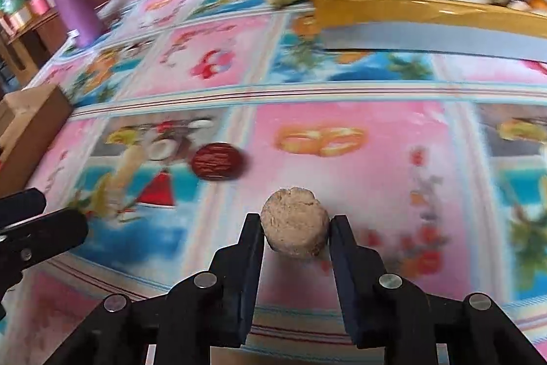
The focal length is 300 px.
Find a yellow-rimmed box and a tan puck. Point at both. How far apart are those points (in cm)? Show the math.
Yellow-rimmed box: at (353, 21), depth ≈ 20.4 cm
Tan puck: at (293, 218), depth ≈ 10.7 cm
Difference in the image plane ≈ 12.4 cm
Depth difference = 20.4 - 10.7 = 9.7 cm
Straight-line distance = √(difference in the image plane² + depth difference²) = √(12.4² + 9.7²) = 15.7 cm
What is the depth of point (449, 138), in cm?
16.0
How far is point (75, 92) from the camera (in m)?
0.30
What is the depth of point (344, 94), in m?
0.20
